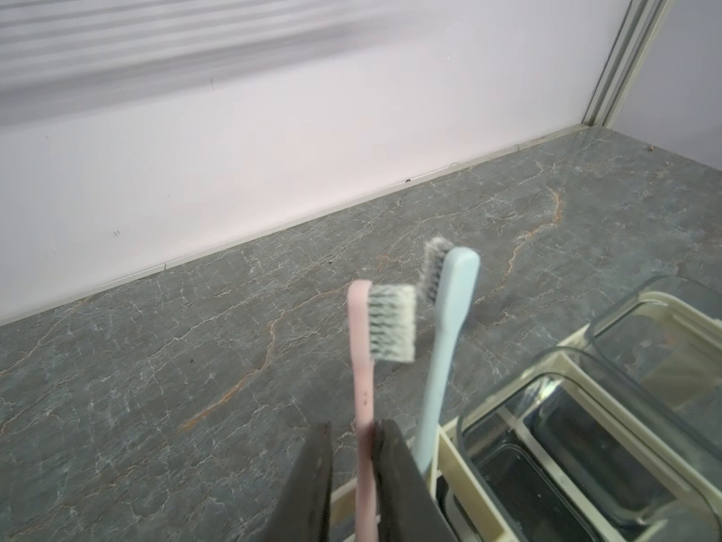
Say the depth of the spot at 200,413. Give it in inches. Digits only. 9.5
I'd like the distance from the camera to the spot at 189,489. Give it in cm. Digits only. 20.7
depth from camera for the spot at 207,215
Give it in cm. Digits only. 37.8
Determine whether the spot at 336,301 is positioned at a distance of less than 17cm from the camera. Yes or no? no
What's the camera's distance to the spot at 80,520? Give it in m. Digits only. 0.197
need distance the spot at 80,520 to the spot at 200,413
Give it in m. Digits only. 0.087
